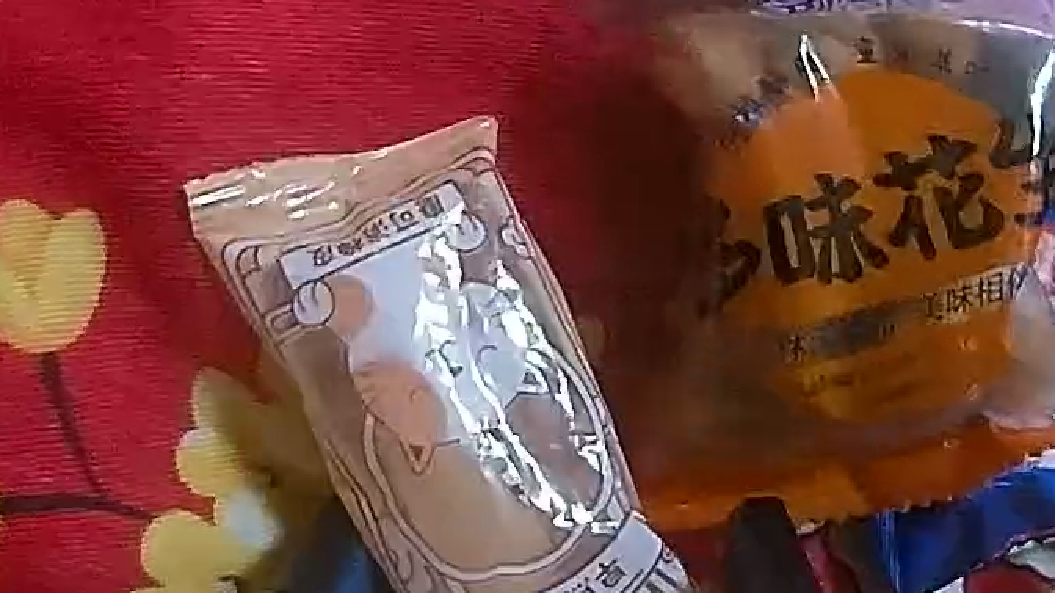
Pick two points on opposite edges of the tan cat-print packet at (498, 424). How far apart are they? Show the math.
Real size ≈ 3.0 cm
Edges: (340, 497), (595, 380)
Apparent size = √((595 − 340)² + (497 − 380)²) = 281 px
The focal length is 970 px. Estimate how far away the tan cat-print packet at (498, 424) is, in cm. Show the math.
Distance from the camera = focal length × real size ÷ apparent size = 970 × 3.0 ÷ 281 = 10.4 cm
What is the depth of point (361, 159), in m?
0.11
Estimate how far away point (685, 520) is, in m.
0.12
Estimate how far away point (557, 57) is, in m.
0.12
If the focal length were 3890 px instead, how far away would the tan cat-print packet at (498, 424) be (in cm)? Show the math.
Distance from the camera = focal length × real size ÷ apparent size = 3890 × 3.0 ÷ 281 = 41.5 cm
